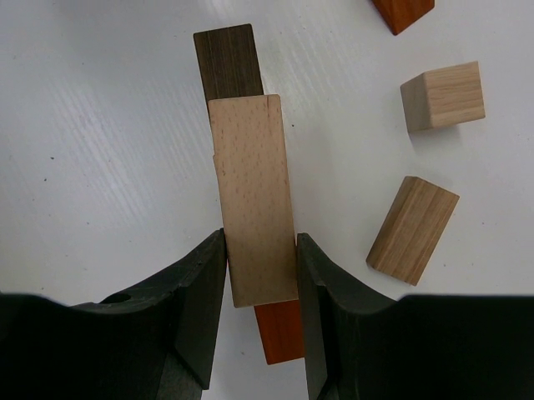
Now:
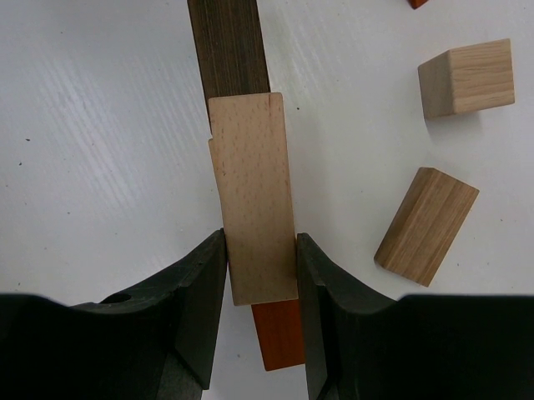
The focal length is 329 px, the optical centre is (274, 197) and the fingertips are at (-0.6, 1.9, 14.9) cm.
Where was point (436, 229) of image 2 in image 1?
[421, 232]
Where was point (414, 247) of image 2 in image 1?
[401, 248]
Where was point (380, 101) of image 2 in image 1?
[367, 117]
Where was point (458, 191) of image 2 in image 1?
[440, 197]
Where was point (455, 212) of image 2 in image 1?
[438, 217]
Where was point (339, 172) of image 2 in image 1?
[332, 182]
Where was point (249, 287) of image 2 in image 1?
[250, 288]
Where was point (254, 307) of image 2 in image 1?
[256, 308]
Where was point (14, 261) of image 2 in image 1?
[39, 267]
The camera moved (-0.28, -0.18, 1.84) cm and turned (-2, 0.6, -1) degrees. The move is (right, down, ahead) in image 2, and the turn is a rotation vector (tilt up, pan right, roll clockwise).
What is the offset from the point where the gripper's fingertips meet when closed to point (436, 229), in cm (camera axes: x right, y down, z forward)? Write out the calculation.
Match in image 1: (421, 232)
Lens distortion: small
Corrected for the turn = (421, 232) rotated by (2, -0.6, 1) degrees = (416, 223)
Parallax in x = 416 - 436 = -20 px
Pixels from centre = 416 - 274 = 142 px
Depth = (focal length * move right - pixels from centre * move ahead) / parallax = (329 * (-0.28) - 142 * 1.84) / (-20) = (-92.12 - 261.28) / (-20) = -353.4 / (-20) = 17.7 cm
Right of the camera = (x - centre x) * depth / focal length = (436 - 274) * 17.7 / 329 = 8.7 cm
Down from the camera = (y - centre y) * depth / focal length = (229 - 197) * 17.7 / 329 = 1.7 cm
From the fingertips = (right, down, depth) - fingertips = (8.7, 1.7, 17.7) - (-0.6, 1.9, 14.9) = (9.3, -0.2, 2.8) cm
If I closed now, would that point be between the fingertips? no
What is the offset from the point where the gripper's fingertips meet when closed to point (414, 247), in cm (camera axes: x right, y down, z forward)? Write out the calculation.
Match in image 1: (401, 248)
Lens distortion: small
Corrected for the turn = (401, 248) rotated by (2, -0.6, 1) degrees = (396, 238)
Parallax in x = 396 - 414 = -18 px
Pixels from centre = 396 - 274 = 122 px
Depth = (focal length * move right - pixels from centre * move ahead) / parallax = (329 * (-0.28) - 122 * 1.84) / (-18) = (-92.12 - 224.48) / (-18) = -316.6 / (-18) = 17.6 cm
Right of the camera = (x - centre x) * depth / focal length = (414 - 274) * 17.6 / 329 = 7.5 cm
Down from the camera = (y - centre y) * depth / focal length = (247 - 197) * 17.6 / 329 = 2.7 cm
From the fingertips = (right, down, depth) - fingertips = (7.5, 2.7, 17.6) - (-0.6, 1.9, 14.9) = (8.1, 0.8, 2.7) cm
If I closed now, would that point be between the fingertips? no
